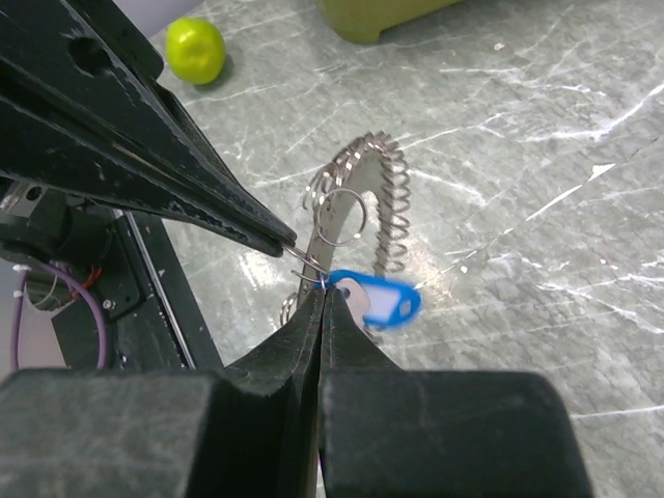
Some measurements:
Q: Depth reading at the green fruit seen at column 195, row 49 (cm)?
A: ~47.7 cm.
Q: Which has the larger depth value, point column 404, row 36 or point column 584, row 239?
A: Point column 404, row 36.
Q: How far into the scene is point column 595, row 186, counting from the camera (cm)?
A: ~38.6 cm.
